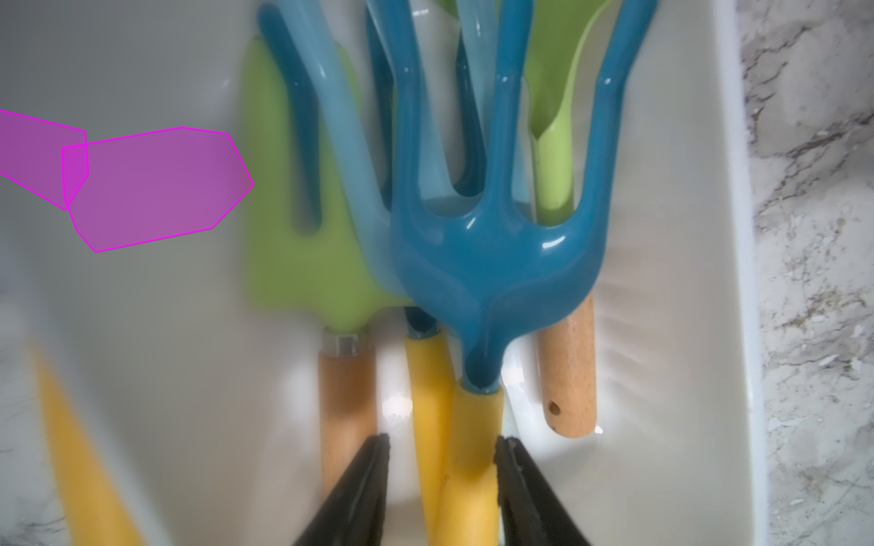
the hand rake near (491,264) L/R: Right
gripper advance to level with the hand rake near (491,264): 20mm
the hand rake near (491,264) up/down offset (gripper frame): 50mm up
